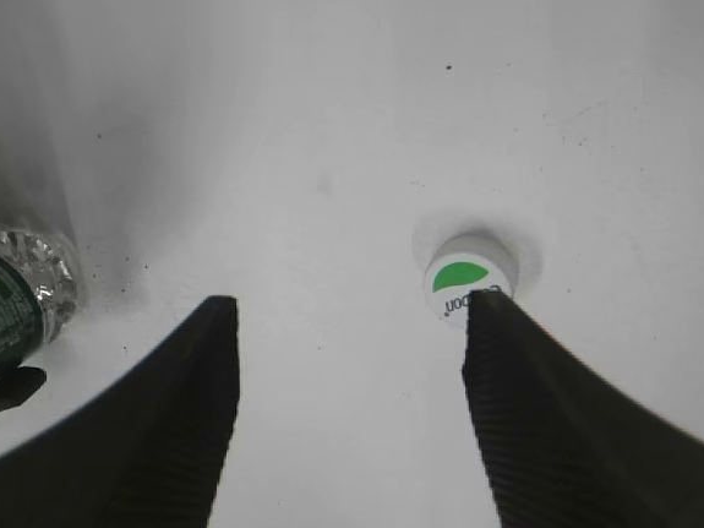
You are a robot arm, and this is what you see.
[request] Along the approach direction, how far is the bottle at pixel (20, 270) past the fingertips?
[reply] 13.8 centimeters.
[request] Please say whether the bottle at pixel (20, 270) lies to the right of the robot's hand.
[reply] Nope.
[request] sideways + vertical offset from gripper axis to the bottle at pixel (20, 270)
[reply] 14.5 centimeters to the left; 6.1 centimeters down.
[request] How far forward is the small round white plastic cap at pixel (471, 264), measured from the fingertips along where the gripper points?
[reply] 6.9 centimeters.
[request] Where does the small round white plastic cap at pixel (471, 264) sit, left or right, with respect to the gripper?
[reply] Right.
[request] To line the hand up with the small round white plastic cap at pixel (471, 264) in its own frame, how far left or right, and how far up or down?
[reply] 4.0 centimeters to the right; 2.2 centimeters down.
